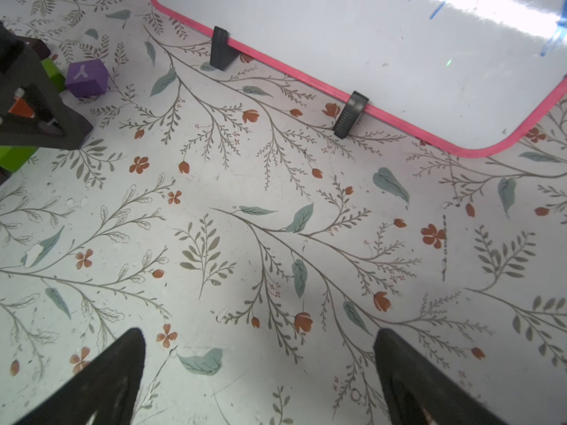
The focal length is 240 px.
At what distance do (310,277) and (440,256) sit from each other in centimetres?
9.2

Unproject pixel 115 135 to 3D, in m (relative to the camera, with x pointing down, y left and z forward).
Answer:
(-0.065, 0.154, 0.203)

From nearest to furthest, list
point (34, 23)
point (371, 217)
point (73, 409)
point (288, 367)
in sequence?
point (73, 409), point (288, 367), point (371, 217), point (34, 23)

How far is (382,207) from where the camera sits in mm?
191

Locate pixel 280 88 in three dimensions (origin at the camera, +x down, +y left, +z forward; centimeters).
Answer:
(-11.2, 0.4, 23.1)

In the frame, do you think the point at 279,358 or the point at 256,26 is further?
the point at 256,26

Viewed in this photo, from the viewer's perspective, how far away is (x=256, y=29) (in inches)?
8.09

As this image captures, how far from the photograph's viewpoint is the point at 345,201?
19.1 centimetres

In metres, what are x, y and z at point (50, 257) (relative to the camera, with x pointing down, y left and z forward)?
(0.032, 0.174, 0.161)

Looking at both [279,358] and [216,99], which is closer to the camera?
[279,358]

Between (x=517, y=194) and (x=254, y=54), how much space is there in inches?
9.42

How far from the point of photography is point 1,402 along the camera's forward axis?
129 millimetres

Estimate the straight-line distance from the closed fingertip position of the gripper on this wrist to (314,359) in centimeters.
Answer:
7.1

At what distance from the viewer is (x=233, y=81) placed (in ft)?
0.763

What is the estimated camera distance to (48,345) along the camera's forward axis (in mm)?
142

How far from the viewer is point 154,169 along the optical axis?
19.2cm

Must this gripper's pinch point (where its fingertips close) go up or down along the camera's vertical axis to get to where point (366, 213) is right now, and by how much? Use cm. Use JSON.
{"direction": "up", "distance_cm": 4.9}

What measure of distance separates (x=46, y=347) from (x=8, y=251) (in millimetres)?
79

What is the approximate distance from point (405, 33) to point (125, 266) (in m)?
0.248

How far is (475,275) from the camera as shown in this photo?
0.176 m

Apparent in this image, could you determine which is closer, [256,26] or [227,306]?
[227,306]

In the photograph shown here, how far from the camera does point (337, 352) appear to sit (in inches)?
6.01

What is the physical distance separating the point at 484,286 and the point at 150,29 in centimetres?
38.5

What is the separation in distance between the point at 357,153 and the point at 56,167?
0.261 meters

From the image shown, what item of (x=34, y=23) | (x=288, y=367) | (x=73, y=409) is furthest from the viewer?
(x=34, y=23)

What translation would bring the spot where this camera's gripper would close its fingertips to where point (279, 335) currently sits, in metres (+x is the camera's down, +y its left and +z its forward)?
(0.024, -0.006, 0.058)

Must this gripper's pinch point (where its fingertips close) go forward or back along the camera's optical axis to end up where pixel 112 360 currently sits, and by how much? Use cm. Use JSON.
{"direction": "back", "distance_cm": 2.4}
